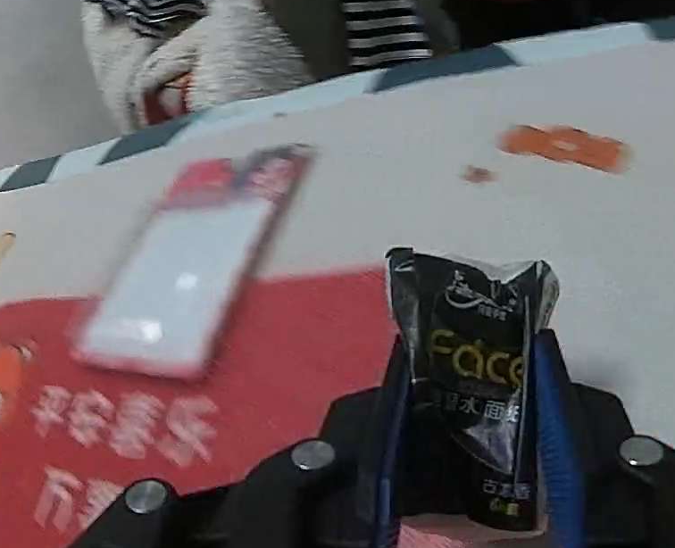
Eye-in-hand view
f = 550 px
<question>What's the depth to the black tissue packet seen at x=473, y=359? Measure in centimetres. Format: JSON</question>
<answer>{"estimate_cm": 10.9}</answer>
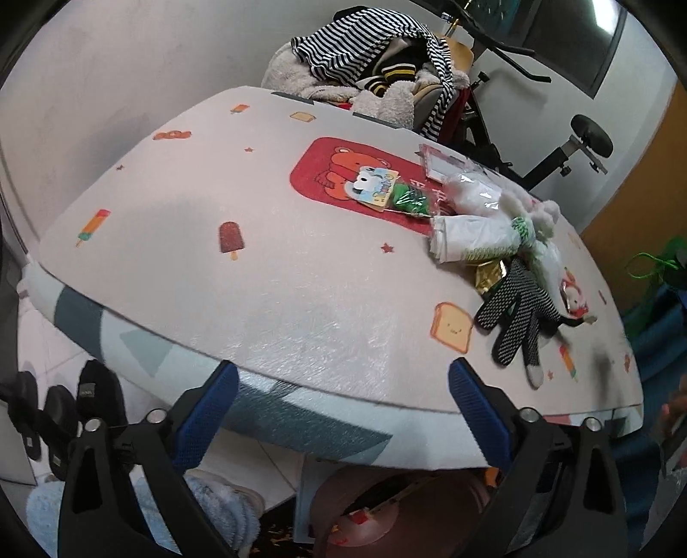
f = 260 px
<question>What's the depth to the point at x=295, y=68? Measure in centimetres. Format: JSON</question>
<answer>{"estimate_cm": 63.9}</answer>
